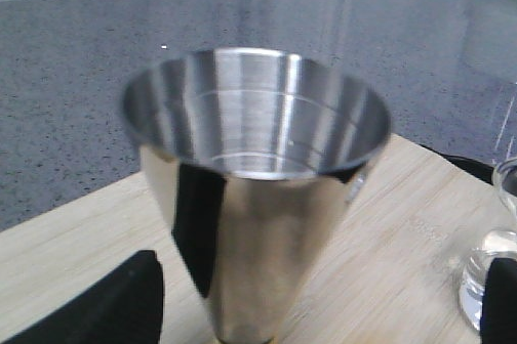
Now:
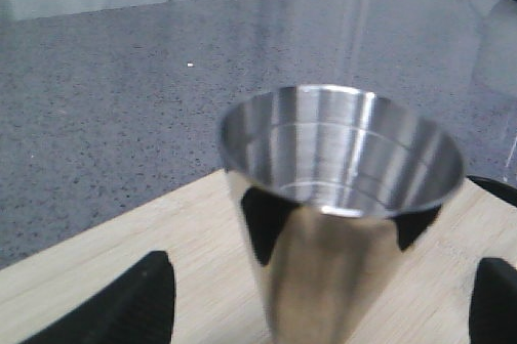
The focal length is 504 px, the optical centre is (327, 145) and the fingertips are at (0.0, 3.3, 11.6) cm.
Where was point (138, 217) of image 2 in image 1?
[99, 199]
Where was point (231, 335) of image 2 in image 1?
[190, 317]
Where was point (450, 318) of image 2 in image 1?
[418, 296]
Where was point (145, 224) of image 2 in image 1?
[105, 206]
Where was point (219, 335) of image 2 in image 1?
[177, 317]
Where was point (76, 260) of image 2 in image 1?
[32, 243]
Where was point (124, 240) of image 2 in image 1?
[83, 222]
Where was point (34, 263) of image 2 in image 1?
out of view
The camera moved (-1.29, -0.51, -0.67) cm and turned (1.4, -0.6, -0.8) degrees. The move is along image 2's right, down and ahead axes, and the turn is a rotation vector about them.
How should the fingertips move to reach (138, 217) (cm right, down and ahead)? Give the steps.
In image 1: (99, 199)
Lens distortion: small
Corrected for the turn = (99, 199) rotated by (-1.4, 0.6, 0.8) degrees = (104, 208)
Shift in x = 104 − 138 = -34 px
Pixels from centre = 104 − 327 = -223 px
Depth = (focal length × move right − pixels from centre × move ahead) ÷ shift = (504 × (-1.29) − (-223) × (-0.67)) ÷ (-34) = (-650.16 − 149.41) ÷ (-34) = -799.57 ÷ (-34) = 23.5 cm
Right of the camera = (x − centre x) × depth ÷ focal length = (138 − 327) × 23.5 ÷ 504 = -8.8 cm
Down from the camera = (y − centre y) × depth ÷ focal length = (217 − 145) × 23.5 ÷ 504 = 3.4 cm
From the fingertips = (right, down, depth) − fingertips = (-8.8, 3.4, 23.5) − (0.0, 3.3, 11.6) = (-8.8, 0.1, 11.9) cm
Between the fingers? no
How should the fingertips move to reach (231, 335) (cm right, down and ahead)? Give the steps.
In image 1: (190, 317)
Lens distortion: small
Corrected for the turn = (190, 317) rotated by (-1.4, 0.6, 0.8) degrees = (192, 328)
Shift in x = 192 − 231 = -39 px
Pixels from centre = 192 − 327 = -135 px
Depth = (focal length × move right − pixels from centre × move ahead) ÷ shift = (504 × (-1.29) − (-135) × (-0.67)) ÷ (-39) = (-650.16 − 90.45) ÷ (-39) = -740.61 ÷ (-39) = 19.0 cm
Right of the camera = (x − centre x) × depth ÷ focal length = (231 − 327) × 19.0 ÷ 504 = -3.6 cm
Down from the camera = (y − centre y) × depth ÷ focal length = (335 − 145) × 19.0 ÷ 504 = 7.2 cm
From the fingertips = (right, down, depth) − fingertips = (-3.6, 7.2, 19.0) − (0.0, 3.3, 11.6) = (-3.6, 3.9, 7.4) cm
Between the fingers? no
